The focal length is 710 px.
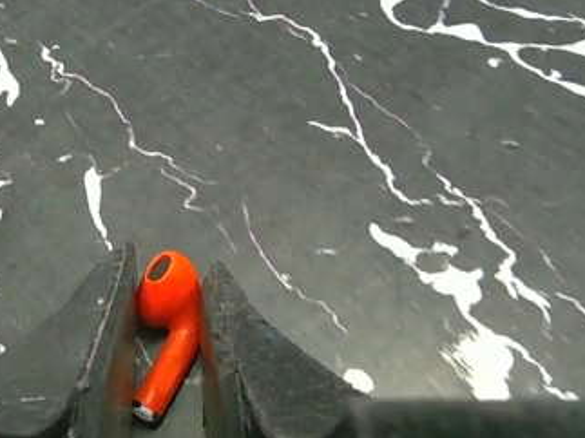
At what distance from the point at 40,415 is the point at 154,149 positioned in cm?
10.9

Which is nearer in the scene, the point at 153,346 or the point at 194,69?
the point at 153,346

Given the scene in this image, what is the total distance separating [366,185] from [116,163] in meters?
0.06

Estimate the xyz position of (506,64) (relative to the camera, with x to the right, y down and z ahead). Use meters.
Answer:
(0.053, -0.039, 0.188)

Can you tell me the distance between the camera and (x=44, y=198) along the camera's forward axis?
0.16 metres

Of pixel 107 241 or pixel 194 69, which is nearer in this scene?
pixel 107 241

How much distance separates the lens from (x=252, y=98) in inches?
7.13

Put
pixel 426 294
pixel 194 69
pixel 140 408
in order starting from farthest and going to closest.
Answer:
pixel 194 69, pixel 426 294, pixel 140 408

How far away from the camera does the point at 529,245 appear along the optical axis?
0.535 feet

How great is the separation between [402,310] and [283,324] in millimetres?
25

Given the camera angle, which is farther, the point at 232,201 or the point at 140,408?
the point at 232,201

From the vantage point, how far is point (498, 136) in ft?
0.58

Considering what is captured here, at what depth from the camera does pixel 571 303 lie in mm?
157

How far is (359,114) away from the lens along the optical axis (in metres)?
0.18

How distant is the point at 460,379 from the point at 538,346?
0.02 m

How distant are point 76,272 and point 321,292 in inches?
2.13

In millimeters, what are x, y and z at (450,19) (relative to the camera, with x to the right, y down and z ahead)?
(41, -53, 196)

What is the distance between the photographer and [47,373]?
0.08 metres

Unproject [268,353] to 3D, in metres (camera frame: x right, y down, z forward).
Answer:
(-0.003, 0.018, 0.095)

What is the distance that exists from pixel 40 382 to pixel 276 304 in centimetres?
7.7

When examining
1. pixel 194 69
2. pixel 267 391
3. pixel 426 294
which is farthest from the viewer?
pixel 194 69

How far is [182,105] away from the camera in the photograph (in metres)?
0.18

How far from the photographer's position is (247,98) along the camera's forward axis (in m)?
0.18
